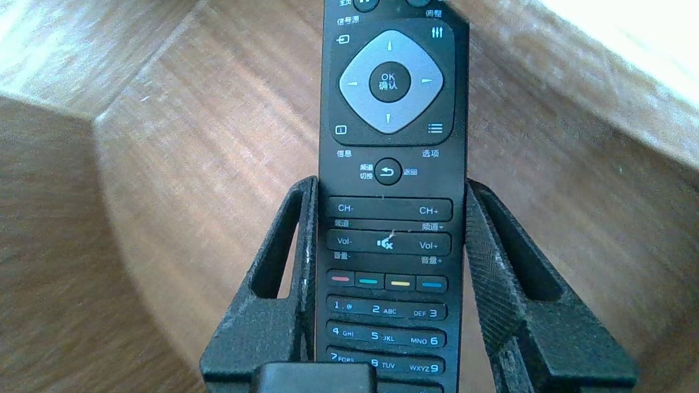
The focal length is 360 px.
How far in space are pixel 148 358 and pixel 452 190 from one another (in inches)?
6.16

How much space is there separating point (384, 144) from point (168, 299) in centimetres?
14.7

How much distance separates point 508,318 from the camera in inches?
2.96

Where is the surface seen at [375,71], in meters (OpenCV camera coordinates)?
(0.008, -0.038, 0.107)

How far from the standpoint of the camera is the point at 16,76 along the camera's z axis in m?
0.148

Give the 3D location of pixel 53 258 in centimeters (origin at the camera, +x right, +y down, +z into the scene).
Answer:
(-12.7, 2.7, 15.0)

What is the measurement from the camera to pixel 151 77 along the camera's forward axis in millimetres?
187

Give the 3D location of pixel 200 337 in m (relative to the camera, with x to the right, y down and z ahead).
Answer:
(-0.077, 0.073, 0.180)

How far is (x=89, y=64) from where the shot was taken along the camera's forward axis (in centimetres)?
16.5

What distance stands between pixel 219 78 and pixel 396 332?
150 mm

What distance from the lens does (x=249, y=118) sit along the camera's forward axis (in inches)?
7.03

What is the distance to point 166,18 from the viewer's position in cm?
17.5

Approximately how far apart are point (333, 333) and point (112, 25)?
0.542 feet

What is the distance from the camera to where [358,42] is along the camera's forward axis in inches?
4.29

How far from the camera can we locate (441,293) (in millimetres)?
103

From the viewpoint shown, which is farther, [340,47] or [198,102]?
[198,102]

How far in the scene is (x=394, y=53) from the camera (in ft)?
0.347

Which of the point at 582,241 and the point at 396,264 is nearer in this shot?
the point at 396,264

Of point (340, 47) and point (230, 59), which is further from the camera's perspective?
point (230, 59)

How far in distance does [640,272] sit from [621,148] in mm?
55

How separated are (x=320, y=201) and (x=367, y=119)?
0.098 ft
